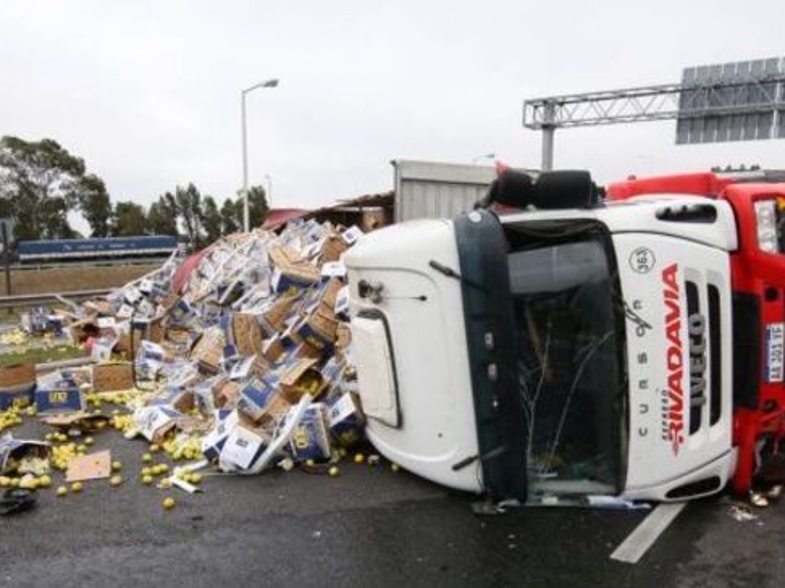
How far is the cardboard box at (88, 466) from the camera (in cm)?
535.5
